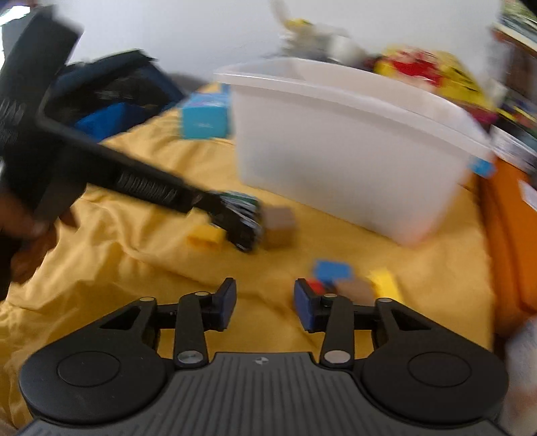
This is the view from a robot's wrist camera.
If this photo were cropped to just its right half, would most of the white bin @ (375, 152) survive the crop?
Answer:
yes
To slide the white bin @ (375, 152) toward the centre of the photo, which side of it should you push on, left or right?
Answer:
right
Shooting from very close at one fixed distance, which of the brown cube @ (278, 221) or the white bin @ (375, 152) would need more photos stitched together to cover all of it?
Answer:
the white bin
